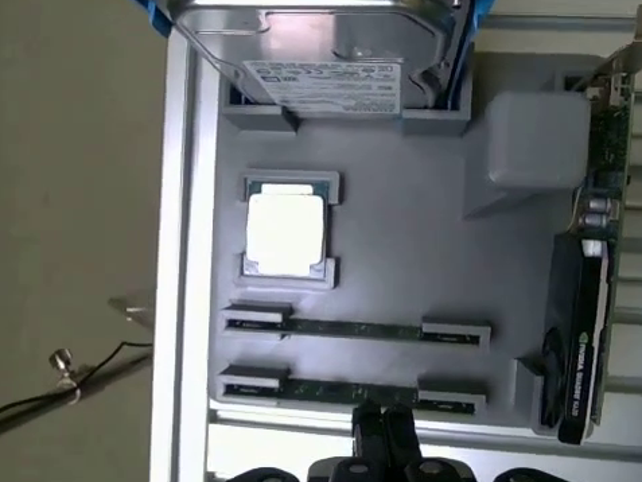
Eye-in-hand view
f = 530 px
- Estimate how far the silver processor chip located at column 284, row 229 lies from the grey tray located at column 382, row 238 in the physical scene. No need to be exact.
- Best guess: 0.06 m.
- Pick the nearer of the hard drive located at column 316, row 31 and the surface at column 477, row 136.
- Going with the hard drive located at column 316, row 31.
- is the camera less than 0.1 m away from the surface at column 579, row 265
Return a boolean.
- False
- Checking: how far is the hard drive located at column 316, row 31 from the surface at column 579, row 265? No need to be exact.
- approx 0.14 m
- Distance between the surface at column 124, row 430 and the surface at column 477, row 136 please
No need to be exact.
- Roughly 1.20 m in a straight line.
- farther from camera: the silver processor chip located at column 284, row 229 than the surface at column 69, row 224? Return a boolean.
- False
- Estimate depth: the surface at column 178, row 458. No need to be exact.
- Estimated at 0.32 m.
